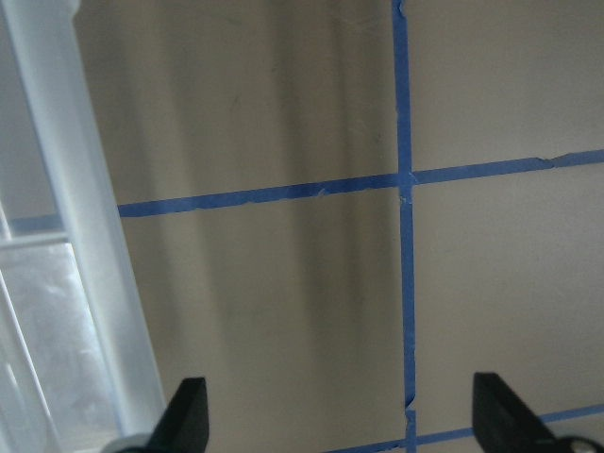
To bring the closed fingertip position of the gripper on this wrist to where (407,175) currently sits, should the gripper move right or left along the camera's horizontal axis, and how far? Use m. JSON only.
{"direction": "right", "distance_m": 0.064}

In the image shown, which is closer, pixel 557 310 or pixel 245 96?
pixel 245 96

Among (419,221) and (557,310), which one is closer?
(419,221)

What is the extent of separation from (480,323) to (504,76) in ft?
0.637

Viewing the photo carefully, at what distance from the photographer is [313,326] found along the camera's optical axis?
13.70 inches

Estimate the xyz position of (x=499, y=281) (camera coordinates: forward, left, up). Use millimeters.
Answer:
(355, -158, -45)

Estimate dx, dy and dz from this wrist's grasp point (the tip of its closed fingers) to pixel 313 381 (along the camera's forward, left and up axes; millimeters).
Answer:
(203, 4, -71)

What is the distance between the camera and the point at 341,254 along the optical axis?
0.333 meters

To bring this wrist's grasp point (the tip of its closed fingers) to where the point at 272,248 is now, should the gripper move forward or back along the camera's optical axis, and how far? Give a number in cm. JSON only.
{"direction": "forward", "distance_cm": 16.5}

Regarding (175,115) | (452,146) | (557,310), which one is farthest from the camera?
(557,310)

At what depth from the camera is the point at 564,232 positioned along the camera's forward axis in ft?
1.145

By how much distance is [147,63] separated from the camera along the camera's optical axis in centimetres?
28.0

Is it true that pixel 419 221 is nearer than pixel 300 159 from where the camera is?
No

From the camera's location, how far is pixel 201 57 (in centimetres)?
28.2

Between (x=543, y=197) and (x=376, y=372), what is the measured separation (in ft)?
0.632

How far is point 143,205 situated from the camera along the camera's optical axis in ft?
1.002

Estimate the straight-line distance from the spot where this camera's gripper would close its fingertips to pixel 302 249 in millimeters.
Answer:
173

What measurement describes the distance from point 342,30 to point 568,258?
0.835ft

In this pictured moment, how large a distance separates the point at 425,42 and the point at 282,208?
0.148 m

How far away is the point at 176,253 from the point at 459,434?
0.299m

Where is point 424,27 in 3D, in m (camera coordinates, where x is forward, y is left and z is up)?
(0.292, -0.080, 0.132)

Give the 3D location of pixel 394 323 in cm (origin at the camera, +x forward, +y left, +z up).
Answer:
(35.6, -7.4, -7.8)

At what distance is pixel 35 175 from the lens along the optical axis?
29.1cm

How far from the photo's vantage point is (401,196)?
32.5 cm

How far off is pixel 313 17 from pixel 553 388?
37.3cm

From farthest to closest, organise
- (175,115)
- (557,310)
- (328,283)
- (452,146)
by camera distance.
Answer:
(557,310) → (328,283) → (452,146) → (175,115)

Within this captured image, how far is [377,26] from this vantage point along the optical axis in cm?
28.9
